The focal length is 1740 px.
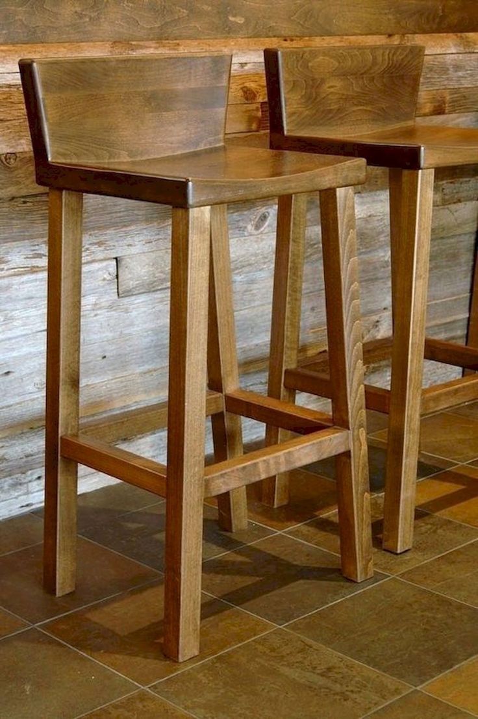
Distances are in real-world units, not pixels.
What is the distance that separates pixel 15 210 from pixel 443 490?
4.21 ft

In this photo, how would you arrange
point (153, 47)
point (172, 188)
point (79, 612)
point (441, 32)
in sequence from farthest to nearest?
point (441, 32)
point (153, 47)
point (79, 612)
point (172, 188)

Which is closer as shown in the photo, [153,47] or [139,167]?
[139,167]

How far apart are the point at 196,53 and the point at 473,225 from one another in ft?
7.50

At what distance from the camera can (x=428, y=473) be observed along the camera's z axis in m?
4.38

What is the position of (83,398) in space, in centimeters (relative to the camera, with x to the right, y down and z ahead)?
(-36, 9, 403)

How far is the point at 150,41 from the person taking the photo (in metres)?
3.84

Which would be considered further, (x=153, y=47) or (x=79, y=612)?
(x=153, y=47)

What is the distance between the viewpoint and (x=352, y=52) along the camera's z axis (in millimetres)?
3659

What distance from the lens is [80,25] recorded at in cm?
364

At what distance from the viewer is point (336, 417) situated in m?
3.34

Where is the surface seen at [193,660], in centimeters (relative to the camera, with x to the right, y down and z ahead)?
(-8, 52, 301)

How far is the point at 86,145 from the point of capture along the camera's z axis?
3027 millimetres

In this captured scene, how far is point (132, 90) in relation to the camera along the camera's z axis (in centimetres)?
307

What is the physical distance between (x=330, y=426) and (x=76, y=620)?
0.61 metres

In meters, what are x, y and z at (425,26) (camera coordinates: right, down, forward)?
(0.51, -0.90, 4.73)

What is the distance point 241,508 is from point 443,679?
99 cm

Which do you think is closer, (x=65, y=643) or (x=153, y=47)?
(x=65, y=643)

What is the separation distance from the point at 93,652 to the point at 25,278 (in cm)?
100

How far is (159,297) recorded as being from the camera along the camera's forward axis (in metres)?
4.17

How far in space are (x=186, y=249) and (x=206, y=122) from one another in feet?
1.94

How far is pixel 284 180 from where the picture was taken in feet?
9.47

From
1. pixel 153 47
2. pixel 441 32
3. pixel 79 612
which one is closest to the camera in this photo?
pixel 79 612
